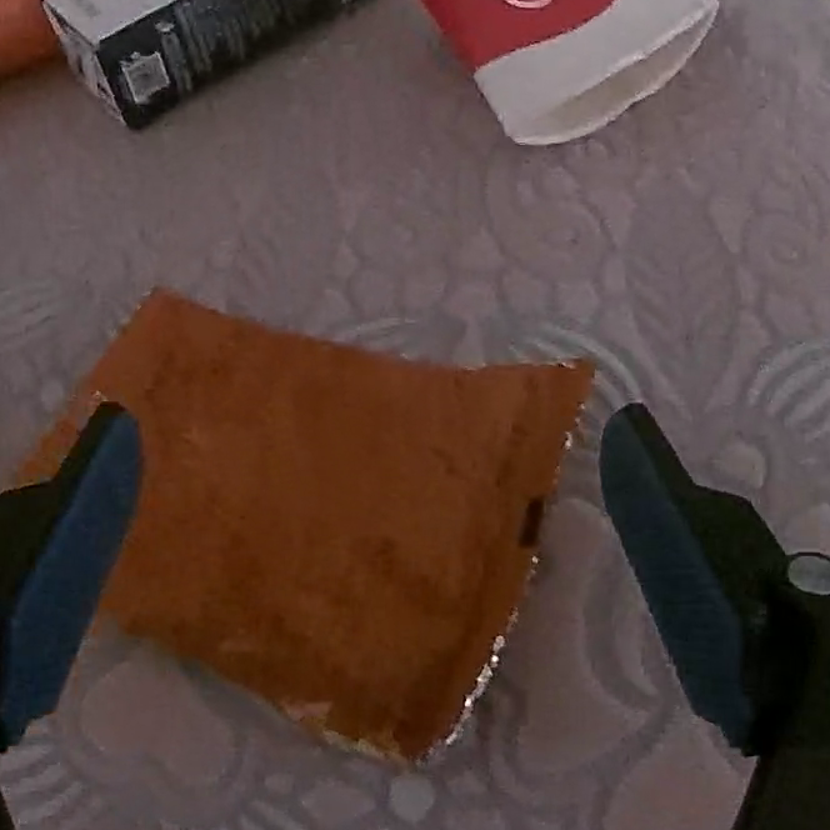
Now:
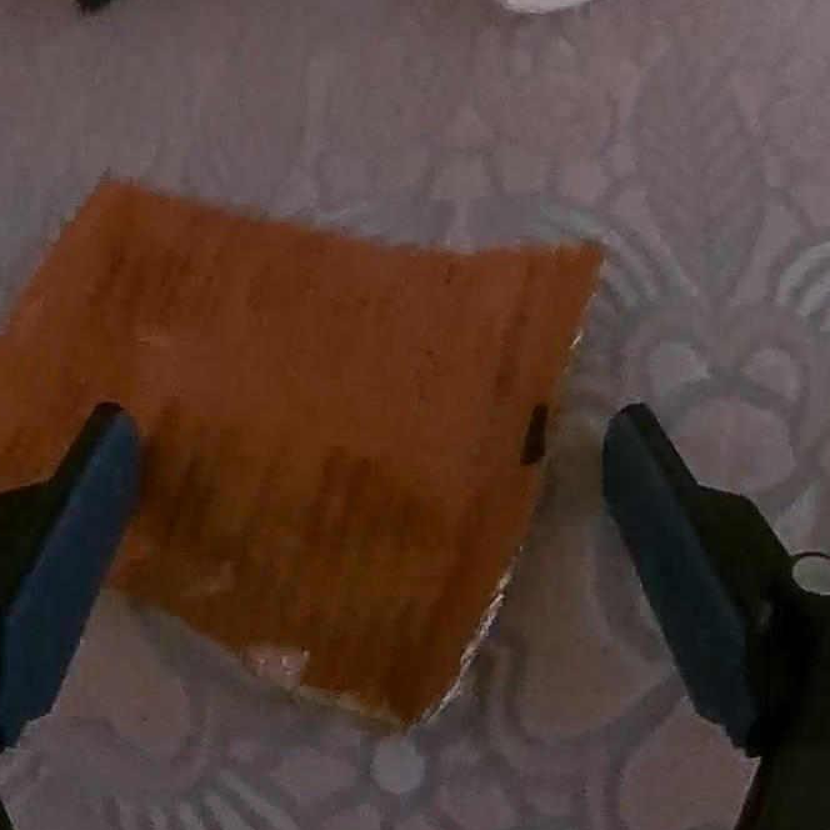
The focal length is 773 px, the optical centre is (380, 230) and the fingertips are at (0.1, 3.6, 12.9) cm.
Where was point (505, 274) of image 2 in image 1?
[509, 385]
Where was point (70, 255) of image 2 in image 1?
[125, 356]
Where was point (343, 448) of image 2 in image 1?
[365, 531]
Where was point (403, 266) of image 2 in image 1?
[420, 377]
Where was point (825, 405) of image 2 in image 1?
[789, 491]
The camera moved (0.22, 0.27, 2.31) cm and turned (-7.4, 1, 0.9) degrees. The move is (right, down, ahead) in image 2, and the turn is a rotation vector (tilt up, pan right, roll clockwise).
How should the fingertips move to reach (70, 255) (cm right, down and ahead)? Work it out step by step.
In image 1: (125, 356)
Lens distortion: too large to triangulate
Estimated depth: about 15.4 cm
Right of the camera: about -6.5 cm
Down from the camera: about 0.5 cm
From the fingertips = (right, down, depth) - fingertips = (-6.5, 0.5, 15.4) - (0.1, 3.6, 12.9) = (-6.6, -3.1, 2.5) cm
Between the fingers? no
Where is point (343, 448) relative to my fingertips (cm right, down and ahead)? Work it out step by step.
In image 1: (365, 531)
Lens distortion: too large to triangulate
Estimated depth: about 12.2 cm
Right of the camera = (x - centre x) * depth / focal length = (343 - 380) * 12.2 / 773 = -0.6 cm
Down from the camera = (y - centre y) * depth / focal length = (448 - 230) * 12.2 / 773 = 3.4 cm
From the fingertips = (right, down, depth) - fingertips = (-0.6, 3.4, 12.2) - (0.1, 3.6, 12.9) = (-0.7, -0.2, -0.7) cm
Between the fingers? yes
